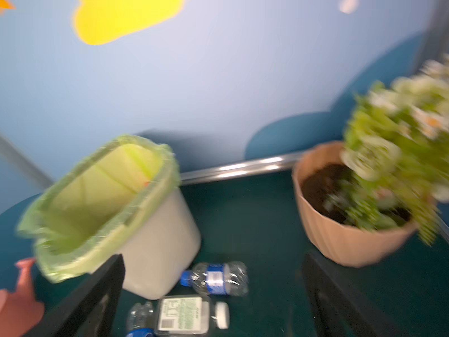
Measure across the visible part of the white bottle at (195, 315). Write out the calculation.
Real span ≈ 15.7 cm
Edges: (157, 315), (229, 315)
Span in the image = 229 − 157 = 72 px
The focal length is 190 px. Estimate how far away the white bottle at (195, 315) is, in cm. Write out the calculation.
Distance from the camera = focal length × real span ÷ span in the image = 190 × 15.7 ÷ 72 = 41.4 cm
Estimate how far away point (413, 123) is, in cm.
24.6
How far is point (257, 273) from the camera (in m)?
0.449
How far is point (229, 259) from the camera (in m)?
0.491
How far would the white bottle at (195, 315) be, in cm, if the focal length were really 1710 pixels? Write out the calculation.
Distance from the camera = focal length × real span ÷ span in the image = 1710 × 15.7 ÷ 72 = 372.9 cm
